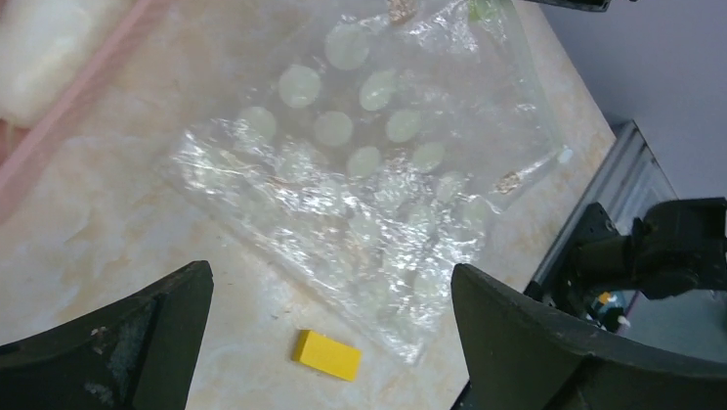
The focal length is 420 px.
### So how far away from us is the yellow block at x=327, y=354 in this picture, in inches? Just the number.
12.6

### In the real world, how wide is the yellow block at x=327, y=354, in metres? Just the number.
0.026

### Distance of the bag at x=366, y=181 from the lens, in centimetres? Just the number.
38.5

